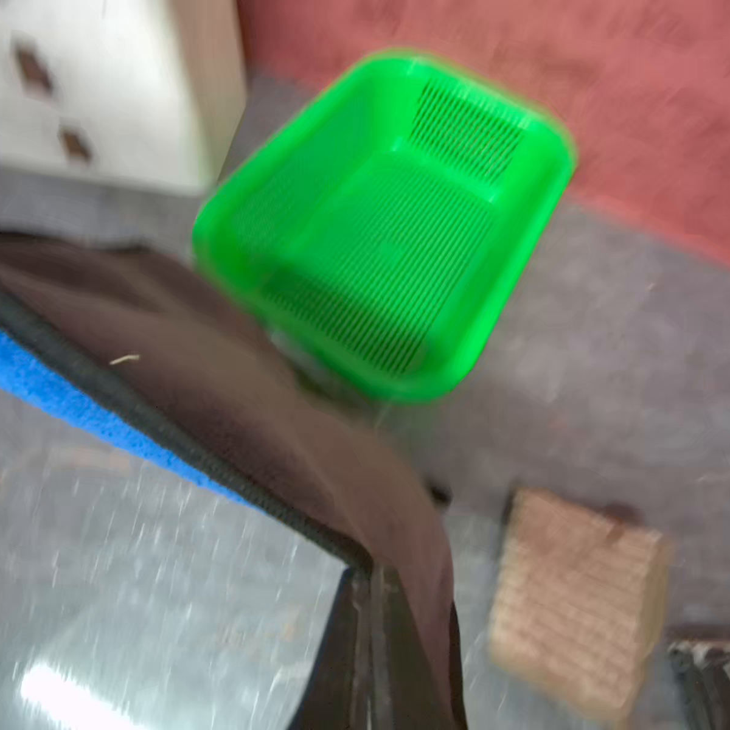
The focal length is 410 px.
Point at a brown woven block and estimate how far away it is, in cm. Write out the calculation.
Location: (577, 619)
Edges: (499, 579), (658, 637)
Span in the image = √((658 - 499)² + (637 - 579)²) = 169 px
Real span ≈ 13.4 cm
Distance from the camera = focal length × real span / span in the image = 410 × 13.4 / 169 = 32.5 cm
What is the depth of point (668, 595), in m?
0.354
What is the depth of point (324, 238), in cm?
48.4
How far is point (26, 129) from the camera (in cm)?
44.2
